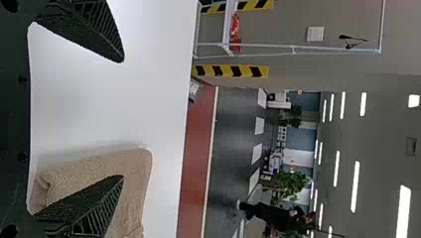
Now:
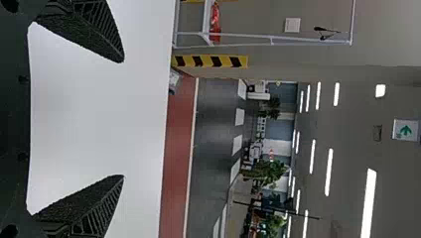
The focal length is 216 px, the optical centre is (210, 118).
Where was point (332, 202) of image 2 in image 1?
[359, 220]
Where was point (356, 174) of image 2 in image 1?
[388, 190]
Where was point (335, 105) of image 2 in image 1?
[361, 115]
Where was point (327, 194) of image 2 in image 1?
[353, 211]
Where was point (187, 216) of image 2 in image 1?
[204, 226]
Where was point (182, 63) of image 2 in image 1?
[202, 73]
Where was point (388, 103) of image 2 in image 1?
out of view
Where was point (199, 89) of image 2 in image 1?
[218, 98]
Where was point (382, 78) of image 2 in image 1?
[414, 88]
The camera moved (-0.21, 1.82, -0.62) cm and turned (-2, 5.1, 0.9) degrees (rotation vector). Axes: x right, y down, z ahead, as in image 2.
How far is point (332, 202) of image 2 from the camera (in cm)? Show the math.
In image 1: (359, 220)
Lens distortion: small
Without the rotation = (359, 220) rotated by (2, -5.1, -0.9) degrees = (332, 204)
Shift in y = 204 - 202 = 2 px, too small to triangulate
Depth ≈ 527.3 cm
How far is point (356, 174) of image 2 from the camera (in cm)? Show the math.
In image 1: (388, 190)
Lens distortion: small
Without the rotation = (388, 190) rotated by (2, -5.1, -0.9) degrees = (357, 175)
Shift in x = 357 - 356 = 1 px, too small to triangulate
Depth ≈ 399.6 cm
